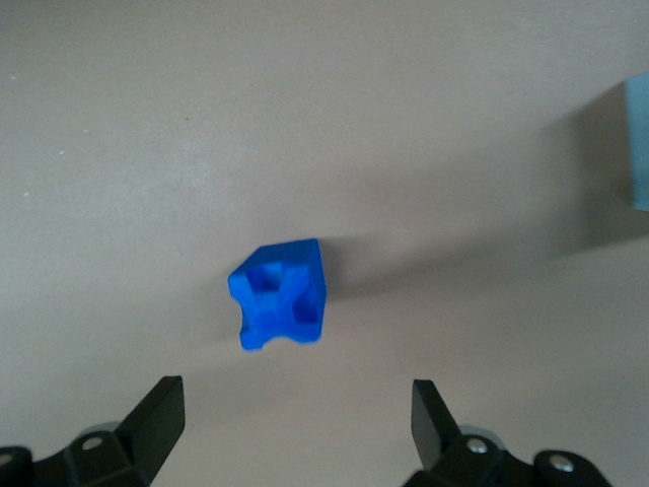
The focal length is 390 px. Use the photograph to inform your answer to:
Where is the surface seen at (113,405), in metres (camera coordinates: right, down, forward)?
(-0.173, 0.130, 0.311)

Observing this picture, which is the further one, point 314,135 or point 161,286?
point 161,286

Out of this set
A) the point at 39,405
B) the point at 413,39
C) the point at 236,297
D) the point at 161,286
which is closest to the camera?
the point at 236,297

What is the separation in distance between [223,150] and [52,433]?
0.27 m

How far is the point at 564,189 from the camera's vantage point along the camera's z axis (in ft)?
0.89

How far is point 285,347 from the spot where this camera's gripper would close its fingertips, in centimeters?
14.7

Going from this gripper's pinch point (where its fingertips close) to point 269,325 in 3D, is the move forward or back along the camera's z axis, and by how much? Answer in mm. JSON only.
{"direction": "forward", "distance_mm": 50}

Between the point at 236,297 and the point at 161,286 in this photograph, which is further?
the point at 161,286

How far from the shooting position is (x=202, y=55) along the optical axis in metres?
0.26

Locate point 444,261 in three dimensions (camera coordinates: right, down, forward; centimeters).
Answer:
(8.4, 1.2, 28.3)

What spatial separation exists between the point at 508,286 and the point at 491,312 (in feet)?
0.08

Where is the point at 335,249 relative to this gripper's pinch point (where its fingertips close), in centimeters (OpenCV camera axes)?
(1.4, -5.0, 12.9)

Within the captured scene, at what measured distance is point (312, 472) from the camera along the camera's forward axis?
0.32 meters

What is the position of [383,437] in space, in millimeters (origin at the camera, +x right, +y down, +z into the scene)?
(44, 155, 310)

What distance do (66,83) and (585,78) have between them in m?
0.35

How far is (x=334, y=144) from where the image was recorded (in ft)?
0.89

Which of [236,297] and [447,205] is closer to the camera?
[236,297]

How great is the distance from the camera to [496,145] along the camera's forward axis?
0.27 metres

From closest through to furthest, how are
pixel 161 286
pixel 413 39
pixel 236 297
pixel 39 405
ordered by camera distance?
pixel 236 297, pixel 413 39, pixel 161 286, pixel 39 405

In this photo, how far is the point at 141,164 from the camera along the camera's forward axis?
276 mm

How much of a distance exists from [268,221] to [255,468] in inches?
8.03

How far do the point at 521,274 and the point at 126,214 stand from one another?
0.955ft

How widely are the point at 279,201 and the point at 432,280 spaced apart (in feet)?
0.41

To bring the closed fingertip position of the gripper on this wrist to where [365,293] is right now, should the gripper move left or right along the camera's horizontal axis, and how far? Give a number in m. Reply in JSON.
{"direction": "right", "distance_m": 0.037}

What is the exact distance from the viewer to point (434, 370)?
0.980 feet

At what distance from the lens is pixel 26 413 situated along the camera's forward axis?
31.4 centimetres

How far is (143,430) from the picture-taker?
0.11 meters
